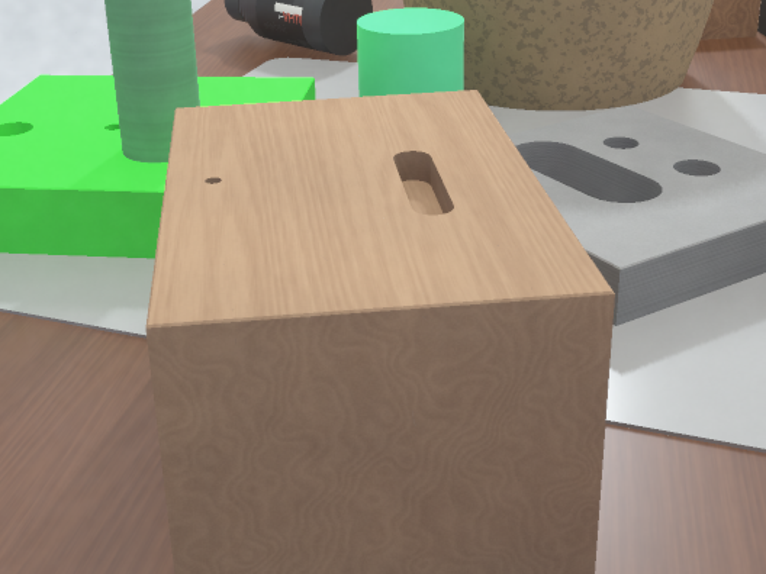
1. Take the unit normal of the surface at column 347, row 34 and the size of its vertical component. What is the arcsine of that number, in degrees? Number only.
0
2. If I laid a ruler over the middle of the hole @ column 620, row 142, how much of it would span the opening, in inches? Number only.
0.6
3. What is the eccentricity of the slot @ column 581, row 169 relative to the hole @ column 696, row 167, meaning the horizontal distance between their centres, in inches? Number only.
1.7
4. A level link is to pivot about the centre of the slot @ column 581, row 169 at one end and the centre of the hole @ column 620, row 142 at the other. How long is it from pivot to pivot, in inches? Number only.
1.4
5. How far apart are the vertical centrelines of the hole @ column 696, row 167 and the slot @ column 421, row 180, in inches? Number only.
6.8
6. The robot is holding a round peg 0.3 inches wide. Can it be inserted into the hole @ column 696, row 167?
Yes
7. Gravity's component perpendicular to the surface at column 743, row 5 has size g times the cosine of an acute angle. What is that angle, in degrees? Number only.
90
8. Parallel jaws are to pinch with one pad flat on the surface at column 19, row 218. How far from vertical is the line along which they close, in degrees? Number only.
90
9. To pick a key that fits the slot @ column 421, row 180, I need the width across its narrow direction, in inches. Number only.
0.4
